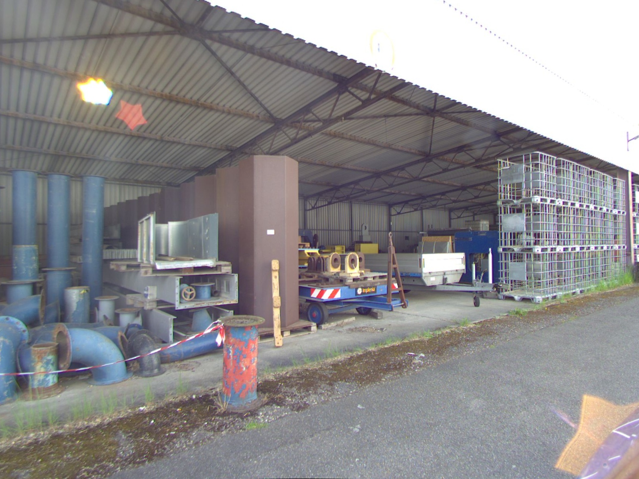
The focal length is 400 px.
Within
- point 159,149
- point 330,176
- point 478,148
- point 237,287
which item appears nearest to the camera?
point 237,287

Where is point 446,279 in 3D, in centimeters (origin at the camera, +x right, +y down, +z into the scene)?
(301, 92, 957)

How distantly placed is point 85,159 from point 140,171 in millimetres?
2279

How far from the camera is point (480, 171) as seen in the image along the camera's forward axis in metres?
21.1

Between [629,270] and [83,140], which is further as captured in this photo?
[629,270]

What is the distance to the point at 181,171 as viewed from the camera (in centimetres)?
1648

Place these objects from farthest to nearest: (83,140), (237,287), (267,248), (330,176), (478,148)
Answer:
(330,176)
(478,148)
(83,140)
(267,248)
(237,287)

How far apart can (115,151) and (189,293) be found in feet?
33.9

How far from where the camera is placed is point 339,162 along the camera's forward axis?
55.9ft

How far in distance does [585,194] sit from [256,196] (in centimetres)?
1173

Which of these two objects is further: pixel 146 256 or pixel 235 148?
pixel 235 148

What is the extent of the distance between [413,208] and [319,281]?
938 inches

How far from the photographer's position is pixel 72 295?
18.2 feet

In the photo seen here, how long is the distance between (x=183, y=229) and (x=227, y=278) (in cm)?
161

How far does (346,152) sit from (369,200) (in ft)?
36.2

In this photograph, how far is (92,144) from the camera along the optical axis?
41.2 ft

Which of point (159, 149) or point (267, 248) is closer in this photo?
point (267, 248)

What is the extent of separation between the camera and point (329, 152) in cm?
1555

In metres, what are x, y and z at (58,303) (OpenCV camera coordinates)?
(-3.88, 0.92, 5.78)

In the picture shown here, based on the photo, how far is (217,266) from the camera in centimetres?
589

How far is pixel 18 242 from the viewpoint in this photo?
5.87 meters

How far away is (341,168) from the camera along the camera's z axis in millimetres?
18218

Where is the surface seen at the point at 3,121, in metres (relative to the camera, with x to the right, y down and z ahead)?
(-8.54, -3.08, 10.40)
